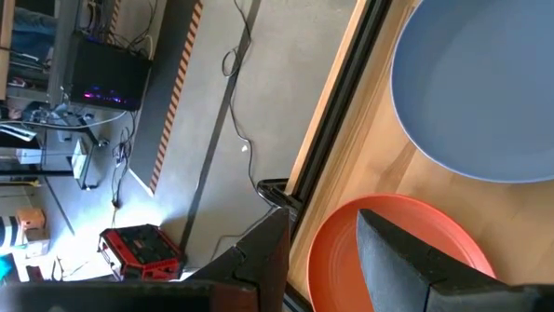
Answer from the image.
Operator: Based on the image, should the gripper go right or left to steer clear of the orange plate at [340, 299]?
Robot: left
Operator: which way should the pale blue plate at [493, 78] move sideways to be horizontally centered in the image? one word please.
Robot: left
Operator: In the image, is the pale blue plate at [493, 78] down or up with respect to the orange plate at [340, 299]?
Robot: up
